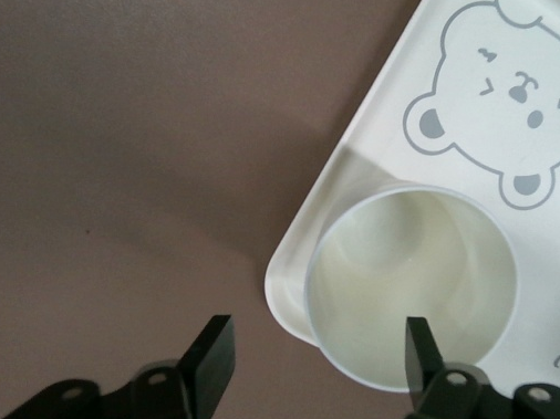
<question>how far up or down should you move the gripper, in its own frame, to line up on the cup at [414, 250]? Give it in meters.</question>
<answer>0.023 meters up</answer>
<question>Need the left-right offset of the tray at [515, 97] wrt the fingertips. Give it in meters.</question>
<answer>0.099 meters to the right</answer>
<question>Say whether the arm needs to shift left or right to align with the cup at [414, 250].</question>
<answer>right</answer>
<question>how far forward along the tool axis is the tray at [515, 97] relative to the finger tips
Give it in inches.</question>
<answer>~2.7 inches</answer>
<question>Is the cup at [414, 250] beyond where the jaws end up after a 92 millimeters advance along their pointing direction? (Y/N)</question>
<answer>N</answer>
